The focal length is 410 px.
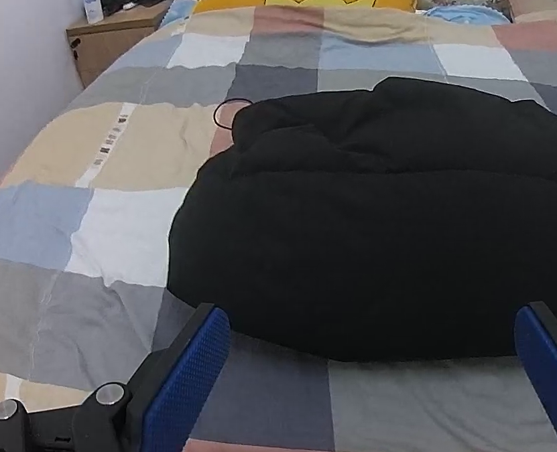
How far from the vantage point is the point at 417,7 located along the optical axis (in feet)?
3.465

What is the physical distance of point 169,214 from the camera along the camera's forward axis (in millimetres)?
536

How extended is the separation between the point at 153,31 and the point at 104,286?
0.852 m

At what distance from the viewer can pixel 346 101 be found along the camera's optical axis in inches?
17.59

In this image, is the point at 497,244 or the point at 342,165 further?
the point at 342,165

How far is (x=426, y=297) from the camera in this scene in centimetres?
32.3

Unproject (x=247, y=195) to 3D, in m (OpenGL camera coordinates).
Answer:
(-0.027, 0.027, -0.361)

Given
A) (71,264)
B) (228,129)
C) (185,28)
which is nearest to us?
(71,264)

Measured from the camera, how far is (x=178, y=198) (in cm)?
55.5

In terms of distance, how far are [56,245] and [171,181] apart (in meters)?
0.197

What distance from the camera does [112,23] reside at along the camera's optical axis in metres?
1.047

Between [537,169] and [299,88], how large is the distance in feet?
1.644

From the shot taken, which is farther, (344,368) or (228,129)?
(228,129)

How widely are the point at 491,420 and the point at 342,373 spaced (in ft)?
0.489

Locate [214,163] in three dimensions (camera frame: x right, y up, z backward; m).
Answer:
(-0.068, 0.063, -0.426)

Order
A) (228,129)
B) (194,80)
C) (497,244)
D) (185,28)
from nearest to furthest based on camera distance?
(497,244), (228,129), (194,80), (185,28)

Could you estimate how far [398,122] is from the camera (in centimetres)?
39.6

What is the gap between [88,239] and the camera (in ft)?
1.721

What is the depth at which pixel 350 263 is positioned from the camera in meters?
0.330

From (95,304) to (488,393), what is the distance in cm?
43.5

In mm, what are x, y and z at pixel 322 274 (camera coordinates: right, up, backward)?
(35, -39, -334)

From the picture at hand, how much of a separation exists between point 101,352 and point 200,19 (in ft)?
2.709
